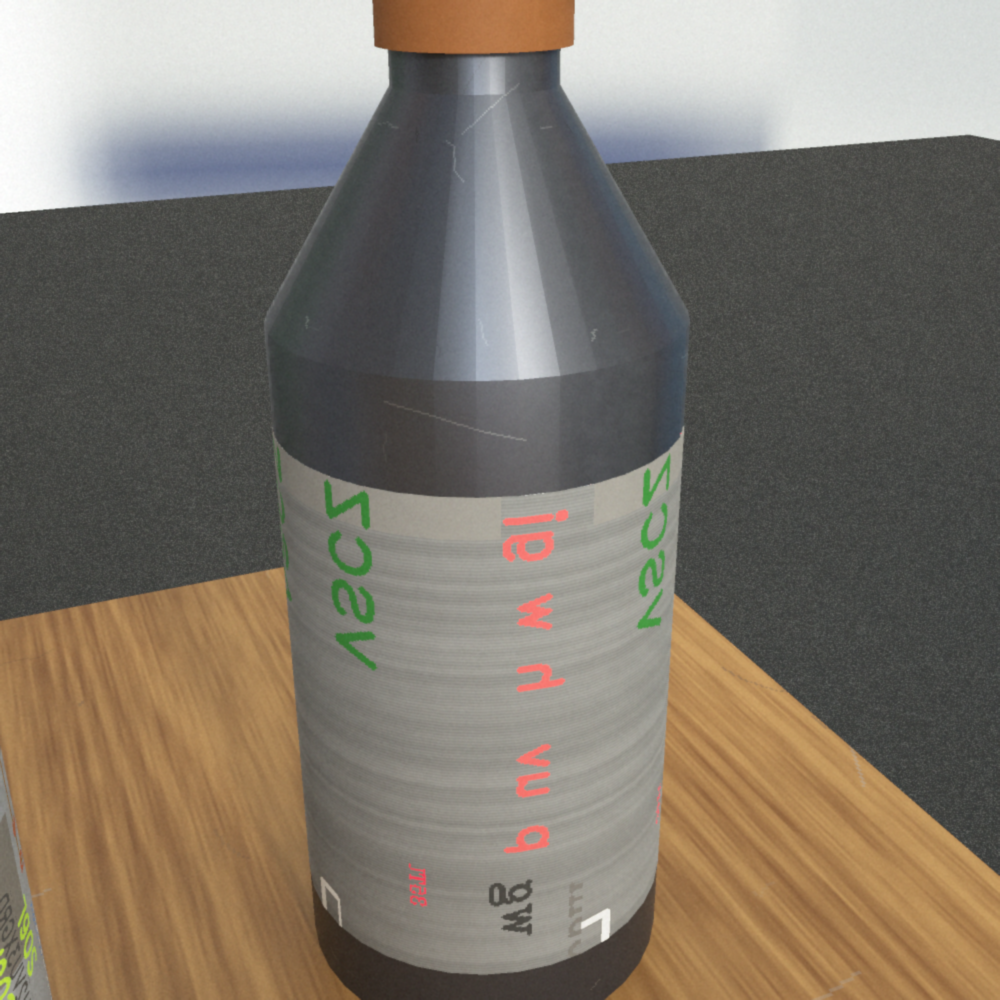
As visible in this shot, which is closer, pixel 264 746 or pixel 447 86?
pixel 447 86

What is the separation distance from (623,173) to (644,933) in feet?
15.60

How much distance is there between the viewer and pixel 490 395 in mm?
175

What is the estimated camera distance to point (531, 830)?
8.17 inches

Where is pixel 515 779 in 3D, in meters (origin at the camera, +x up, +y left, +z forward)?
(-0.045, -0.002, 0.202)

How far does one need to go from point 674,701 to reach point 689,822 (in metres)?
0.05

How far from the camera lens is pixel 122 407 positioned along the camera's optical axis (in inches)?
97.32

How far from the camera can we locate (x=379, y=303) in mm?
178

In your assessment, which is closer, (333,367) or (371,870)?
(333,367)

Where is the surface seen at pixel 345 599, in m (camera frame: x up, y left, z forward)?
(-0.016, 0.024, 0.196)

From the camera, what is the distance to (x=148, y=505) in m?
2.05

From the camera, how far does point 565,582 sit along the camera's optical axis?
0.623ft

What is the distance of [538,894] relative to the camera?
8.41 inches

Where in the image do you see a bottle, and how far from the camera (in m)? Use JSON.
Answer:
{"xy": [479, 526], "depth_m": 0.183}

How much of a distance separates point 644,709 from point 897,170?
16.456 ft

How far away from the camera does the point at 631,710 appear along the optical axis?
210mm

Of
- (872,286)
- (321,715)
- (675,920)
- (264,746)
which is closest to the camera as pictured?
(321,715)

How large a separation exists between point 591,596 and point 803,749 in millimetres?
133
